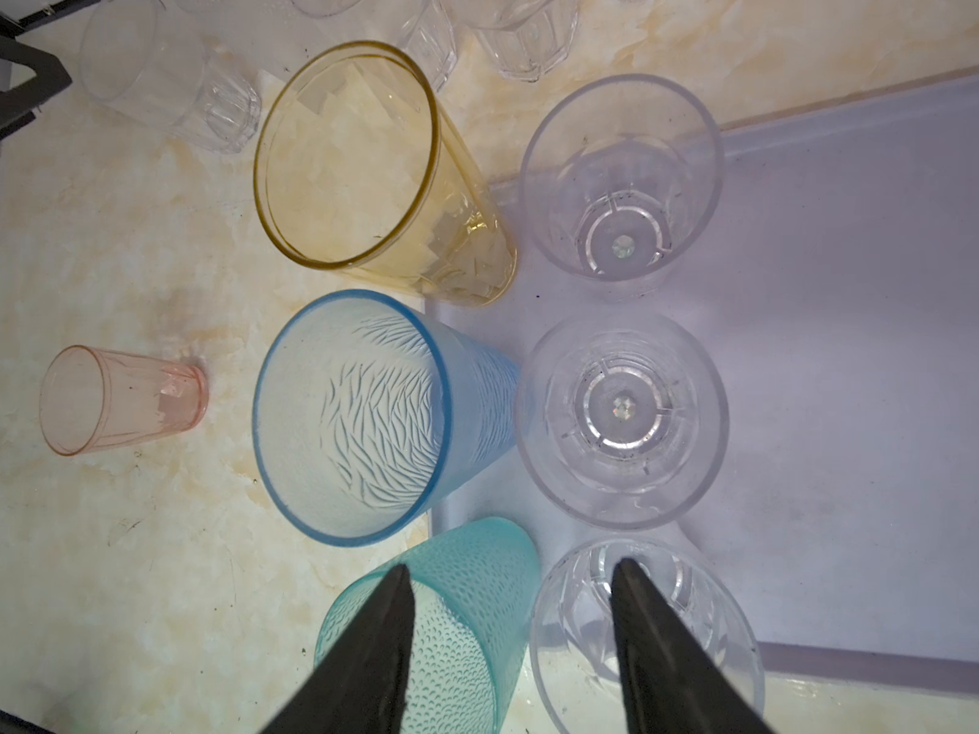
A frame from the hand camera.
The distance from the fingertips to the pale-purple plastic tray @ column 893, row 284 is 246mm.
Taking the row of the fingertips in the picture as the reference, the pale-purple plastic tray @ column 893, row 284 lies above it.
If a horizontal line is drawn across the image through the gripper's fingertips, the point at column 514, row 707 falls below it.
